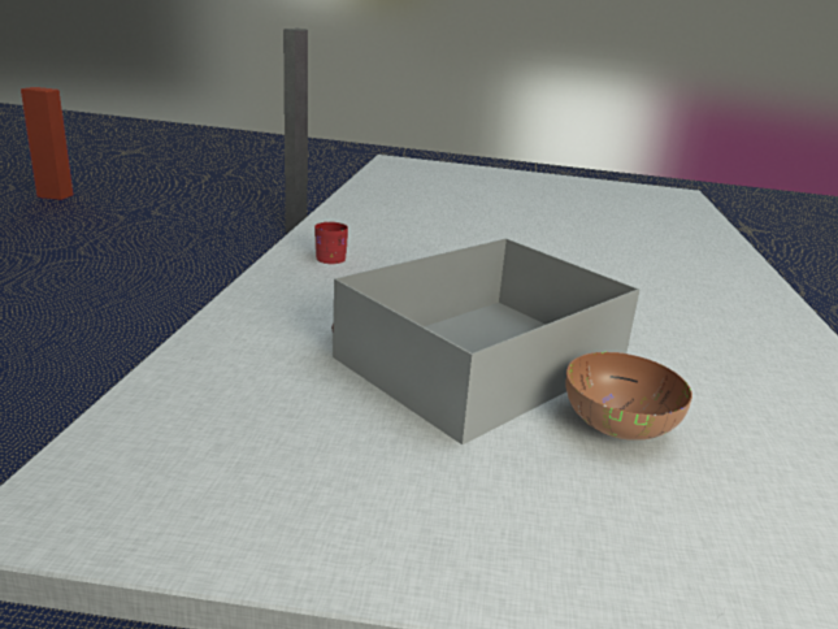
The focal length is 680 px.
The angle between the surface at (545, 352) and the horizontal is 90°.
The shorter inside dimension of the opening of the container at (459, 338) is 18.6 cm.
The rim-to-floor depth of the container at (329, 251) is 4.4 cm.
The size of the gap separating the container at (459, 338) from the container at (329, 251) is 21.3 cm.
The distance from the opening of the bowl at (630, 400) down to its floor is 4.4 cm.
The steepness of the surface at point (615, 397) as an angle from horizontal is 34°.
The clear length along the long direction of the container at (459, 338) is 24.7 cm.
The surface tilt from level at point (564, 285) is 90°.
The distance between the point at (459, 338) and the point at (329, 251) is 26.6 cm.
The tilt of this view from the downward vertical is 65°.
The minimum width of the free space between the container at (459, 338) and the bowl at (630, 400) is 1.2 cm.
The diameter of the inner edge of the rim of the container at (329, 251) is 4.2 cm.
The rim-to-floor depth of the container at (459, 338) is 8.5 cm.
